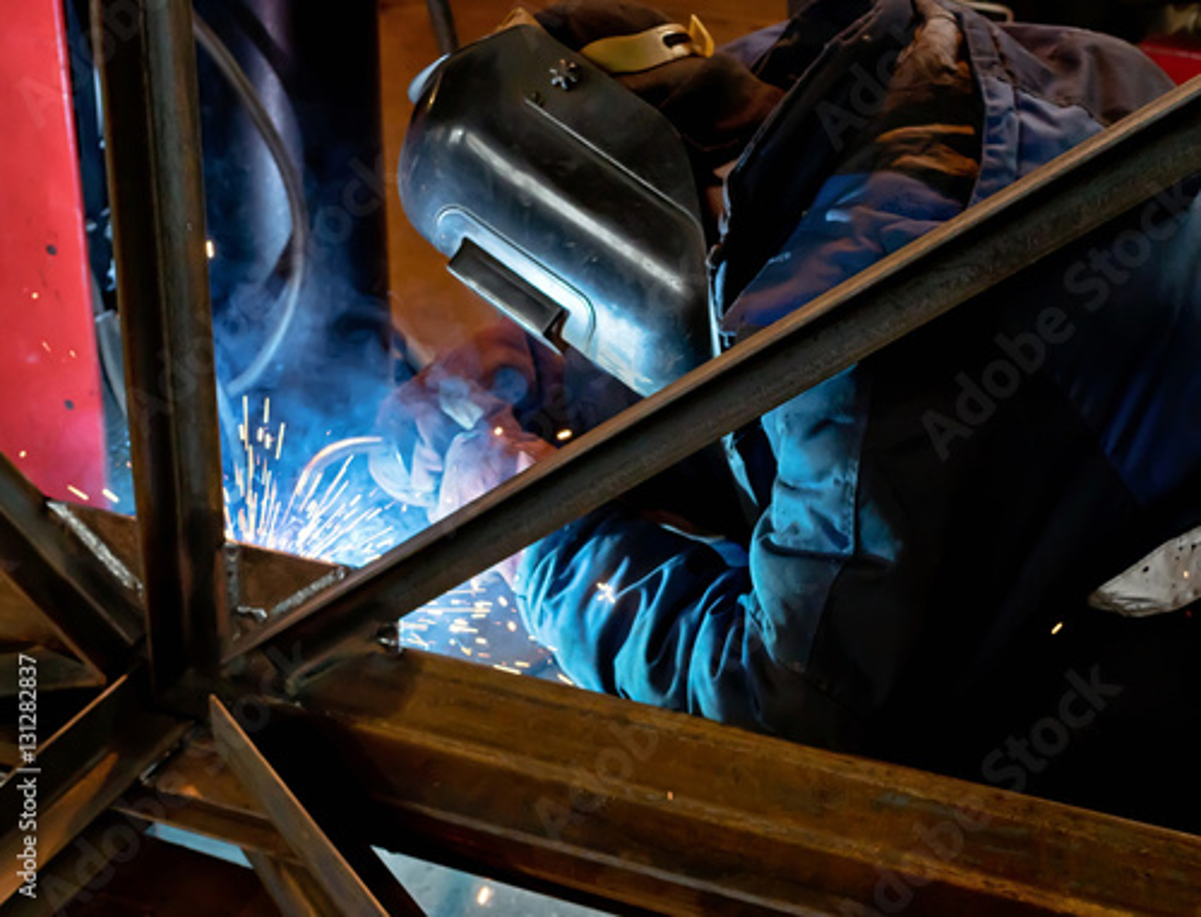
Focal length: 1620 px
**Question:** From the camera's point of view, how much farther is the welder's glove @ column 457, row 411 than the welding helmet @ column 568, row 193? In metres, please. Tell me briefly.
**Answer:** Roughly 0.24 meters farther from the camera.

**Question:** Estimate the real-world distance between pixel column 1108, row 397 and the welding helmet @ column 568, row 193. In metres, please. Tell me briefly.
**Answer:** Estimated: 0.42 meters.

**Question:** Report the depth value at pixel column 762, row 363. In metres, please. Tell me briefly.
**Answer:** The camera is 0.88 meters from pixel column 762, row 363.

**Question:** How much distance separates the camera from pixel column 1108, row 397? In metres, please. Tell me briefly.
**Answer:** Close to 0.98 meters.

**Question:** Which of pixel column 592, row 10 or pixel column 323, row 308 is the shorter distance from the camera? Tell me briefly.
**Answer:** Pixel column 592, row 10 is the nearer one.

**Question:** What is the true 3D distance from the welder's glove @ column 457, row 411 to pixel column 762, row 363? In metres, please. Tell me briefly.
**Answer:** Roughly 0.59 meters.

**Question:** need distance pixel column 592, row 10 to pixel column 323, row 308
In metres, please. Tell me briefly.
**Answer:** Close to 0.51 meters.

